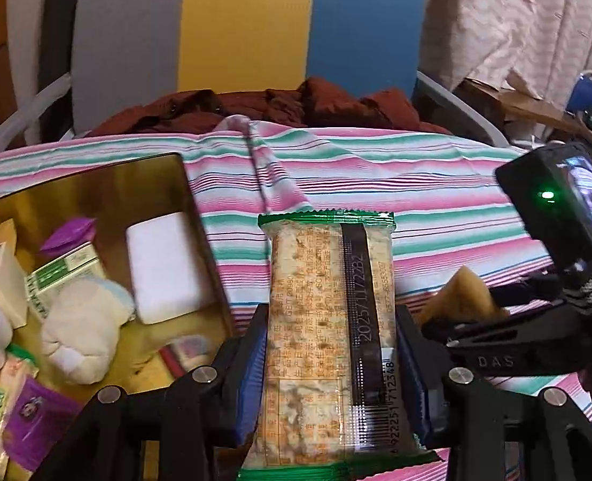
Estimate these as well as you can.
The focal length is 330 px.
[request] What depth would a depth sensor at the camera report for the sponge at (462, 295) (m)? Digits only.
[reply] 0.22
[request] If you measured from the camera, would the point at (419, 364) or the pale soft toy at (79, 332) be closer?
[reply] point at (419, 364)
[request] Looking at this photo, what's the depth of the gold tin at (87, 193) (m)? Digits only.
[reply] 0.29
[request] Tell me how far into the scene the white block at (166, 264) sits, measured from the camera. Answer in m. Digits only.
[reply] 0.24
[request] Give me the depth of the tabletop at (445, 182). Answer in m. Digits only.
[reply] 0.42
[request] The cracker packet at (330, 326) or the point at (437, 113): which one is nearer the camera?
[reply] cracker packet at (330, 326)
